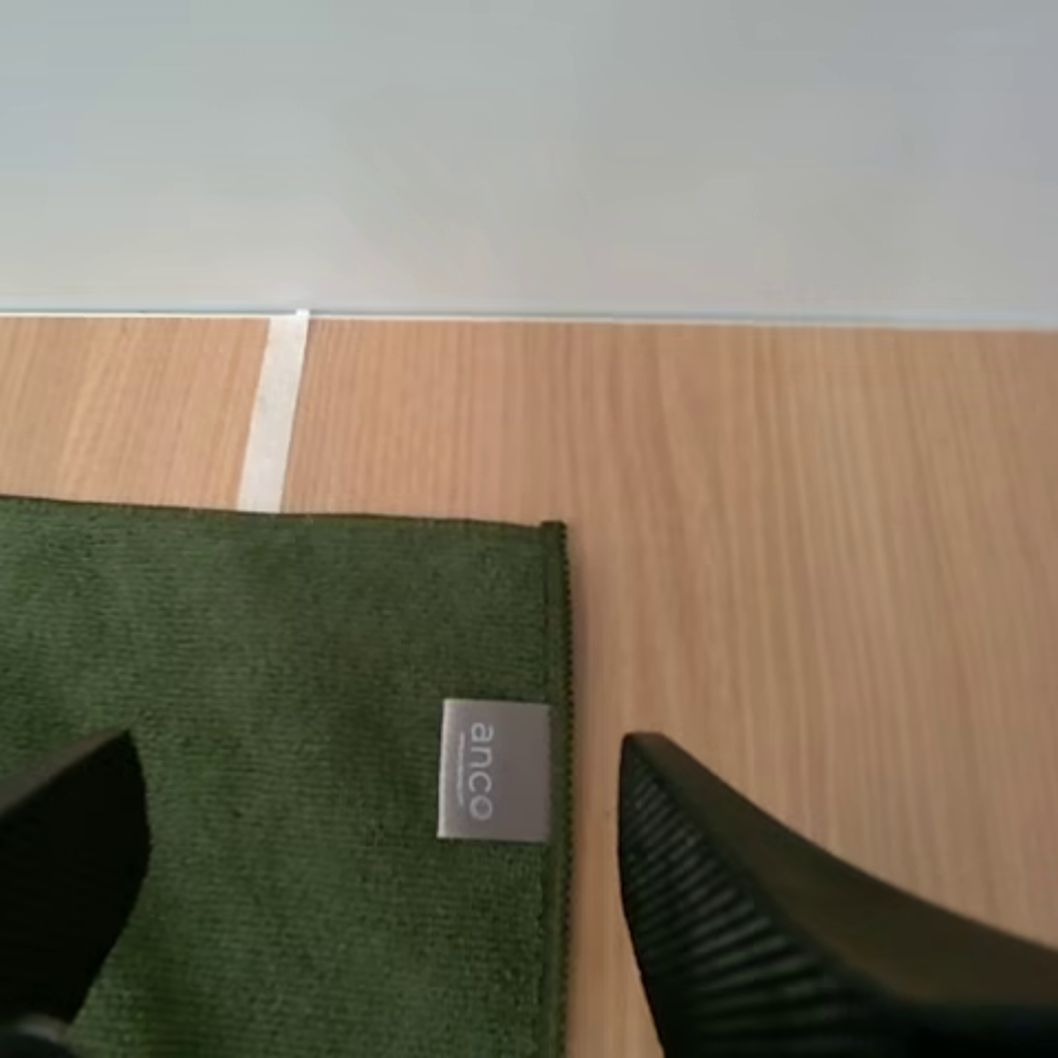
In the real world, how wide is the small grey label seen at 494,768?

About 2.6cm

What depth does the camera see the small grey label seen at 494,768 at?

About 20.1cm

